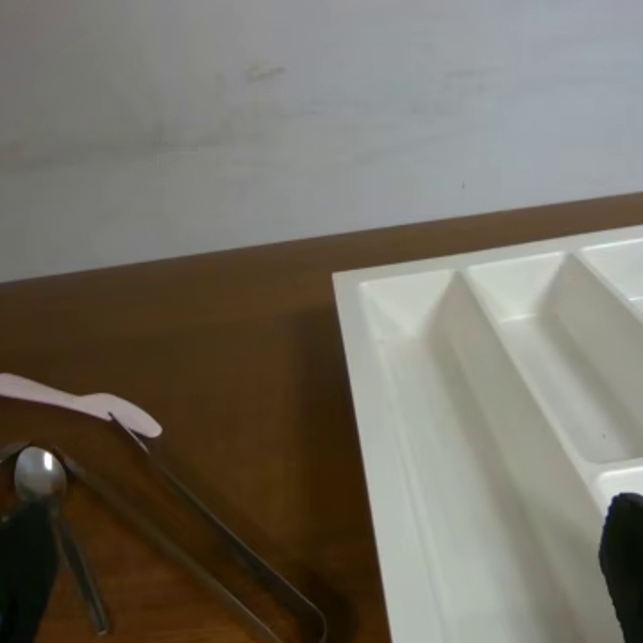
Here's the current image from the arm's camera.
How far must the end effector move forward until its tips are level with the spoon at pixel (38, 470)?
roughly 0.198 m
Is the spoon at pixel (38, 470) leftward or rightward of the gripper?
left
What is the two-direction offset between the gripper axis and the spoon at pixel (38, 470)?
0.175 m to the left; 0.158 m down
